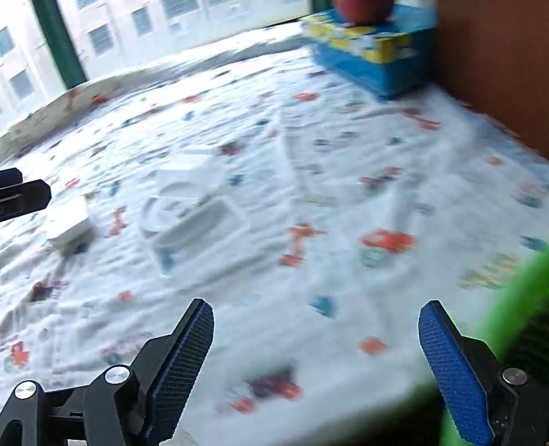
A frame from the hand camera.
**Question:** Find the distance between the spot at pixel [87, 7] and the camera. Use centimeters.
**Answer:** Somewhere near 55.2 cm.

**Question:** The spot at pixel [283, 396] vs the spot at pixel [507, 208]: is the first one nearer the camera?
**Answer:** yes

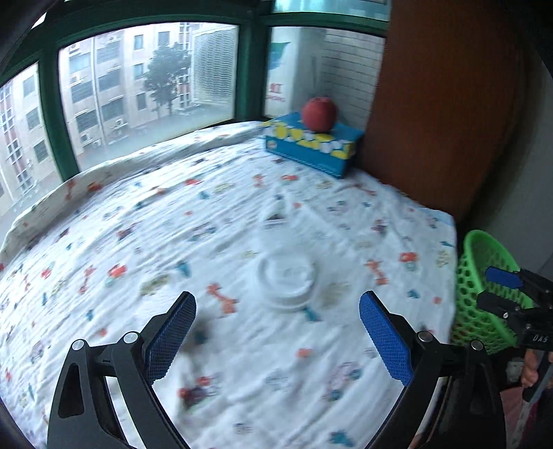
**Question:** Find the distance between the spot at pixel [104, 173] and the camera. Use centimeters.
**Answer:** Somewhere near 37.1 cm.

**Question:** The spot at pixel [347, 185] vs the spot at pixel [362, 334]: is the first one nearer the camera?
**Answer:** no

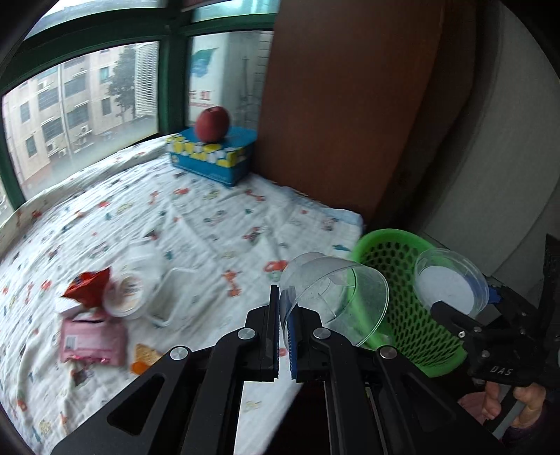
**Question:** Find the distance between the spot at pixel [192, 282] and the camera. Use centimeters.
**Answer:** Somewhere near 29.7 cm.

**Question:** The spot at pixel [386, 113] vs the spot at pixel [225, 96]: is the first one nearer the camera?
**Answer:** yes

